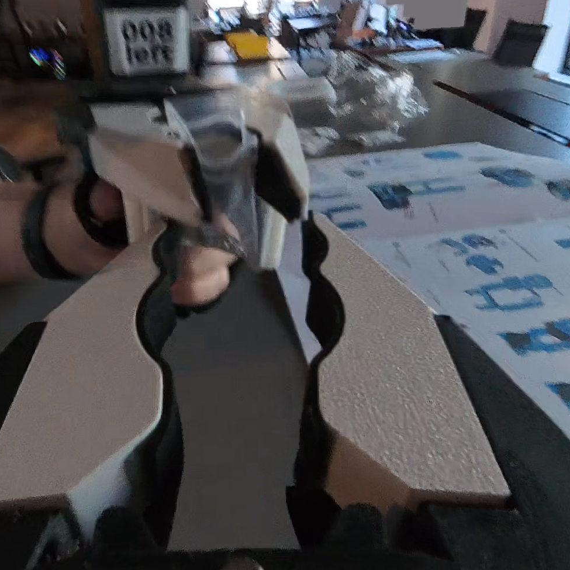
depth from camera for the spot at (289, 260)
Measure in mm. 349
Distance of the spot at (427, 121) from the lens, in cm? 66.1
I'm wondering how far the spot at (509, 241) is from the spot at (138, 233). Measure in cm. 30.1
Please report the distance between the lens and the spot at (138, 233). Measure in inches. 6.2
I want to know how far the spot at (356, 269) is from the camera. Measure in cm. 11.0
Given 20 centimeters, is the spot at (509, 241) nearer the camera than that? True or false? false
